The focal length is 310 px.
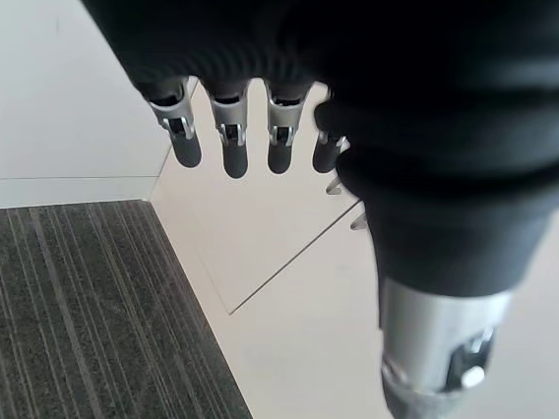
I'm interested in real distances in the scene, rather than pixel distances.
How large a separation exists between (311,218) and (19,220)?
613 mm

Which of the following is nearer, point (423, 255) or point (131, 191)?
point (423, 255)

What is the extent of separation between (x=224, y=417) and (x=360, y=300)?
1.337 feet

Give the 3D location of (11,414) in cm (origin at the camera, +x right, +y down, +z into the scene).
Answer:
(-41.3, 31.5, 43.4)

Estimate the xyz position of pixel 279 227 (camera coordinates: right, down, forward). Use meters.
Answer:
(0.000, 0.033, 0.530)

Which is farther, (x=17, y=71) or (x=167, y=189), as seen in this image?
(x=167, y=189)

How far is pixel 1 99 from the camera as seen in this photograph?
0.49 m

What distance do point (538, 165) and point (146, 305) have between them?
2.387 ft

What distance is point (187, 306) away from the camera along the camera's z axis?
0.70 m

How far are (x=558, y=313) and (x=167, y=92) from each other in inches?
14.90

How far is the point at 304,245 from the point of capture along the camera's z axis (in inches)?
19.46

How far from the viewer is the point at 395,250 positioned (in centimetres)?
6.5

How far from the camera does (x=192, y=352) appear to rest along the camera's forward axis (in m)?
0.64

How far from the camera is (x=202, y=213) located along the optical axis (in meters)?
0.70

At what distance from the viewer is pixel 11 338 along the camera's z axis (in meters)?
0.50

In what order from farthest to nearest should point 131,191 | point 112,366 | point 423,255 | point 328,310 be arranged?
point 131,191 > point 112,366 > point 328,310 > point 423,255

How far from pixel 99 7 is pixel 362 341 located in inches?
18.24

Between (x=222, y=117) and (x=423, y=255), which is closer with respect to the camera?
(x=423, y=255)

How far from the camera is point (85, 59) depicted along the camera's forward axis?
51.0cm

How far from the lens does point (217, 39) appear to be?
0.07 metres

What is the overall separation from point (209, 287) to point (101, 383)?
0.888 ft

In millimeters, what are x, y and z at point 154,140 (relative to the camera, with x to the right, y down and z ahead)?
(-289, -157, 711)

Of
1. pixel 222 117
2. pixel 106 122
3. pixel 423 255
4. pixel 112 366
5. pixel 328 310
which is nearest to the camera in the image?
pixel 423 255
